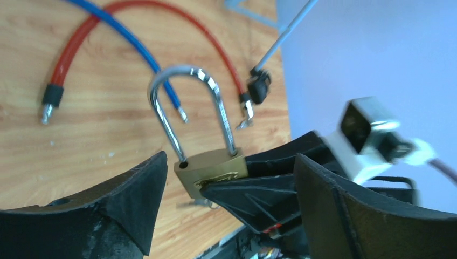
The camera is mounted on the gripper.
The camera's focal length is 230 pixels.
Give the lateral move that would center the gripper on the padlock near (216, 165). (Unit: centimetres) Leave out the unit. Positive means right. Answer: -1.1
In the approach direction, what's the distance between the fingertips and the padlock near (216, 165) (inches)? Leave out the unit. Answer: 0.5
